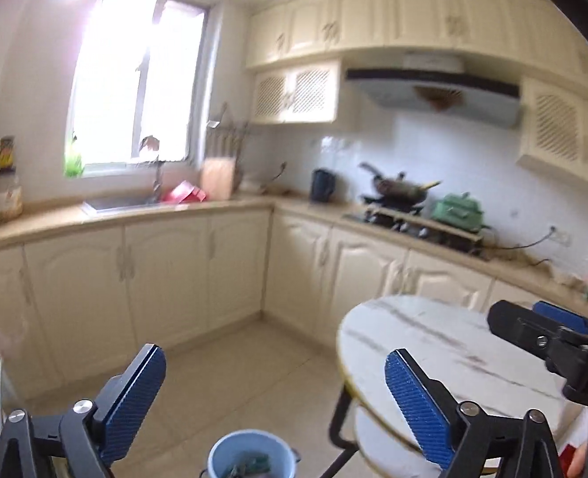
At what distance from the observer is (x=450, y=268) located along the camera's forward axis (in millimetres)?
1062

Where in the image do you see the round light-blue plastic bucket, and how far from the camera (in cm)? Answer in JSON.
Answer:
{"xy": [252, 471], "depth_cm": 68.4}

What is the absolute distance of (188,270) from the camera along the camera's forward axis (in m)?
1.209

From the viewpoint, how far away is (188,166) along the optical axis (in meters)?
1.662

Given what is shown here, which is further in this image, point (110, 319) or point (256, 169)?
point (256, 169)

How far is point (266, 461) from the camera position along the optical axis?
0.720 m

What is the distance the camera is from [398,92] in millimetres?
1360

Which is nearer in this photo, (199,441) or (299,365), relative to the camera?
(199,441)

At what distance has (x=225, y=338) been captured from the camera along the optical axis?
160.5 cm

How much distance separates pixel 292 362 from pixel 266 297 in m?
0.466

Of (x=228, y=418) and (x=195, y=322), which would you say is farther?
(x=195, y=322)

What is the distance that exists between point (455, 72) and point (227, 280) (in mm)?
1560

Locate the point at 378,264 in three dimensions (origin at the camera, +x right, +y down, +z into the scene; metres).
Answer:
(0.393, 0.114, 1.278)

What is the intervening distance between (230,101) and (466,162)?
5.250 feet

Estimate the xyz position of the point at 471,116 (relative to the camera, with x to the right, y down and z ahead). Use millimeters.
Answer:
(1041, -752, 1313)

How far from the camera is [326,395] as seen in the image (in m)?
1.222

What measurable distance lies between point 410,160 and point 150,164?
1.573 metres

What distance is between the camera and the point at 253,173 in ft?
6.981
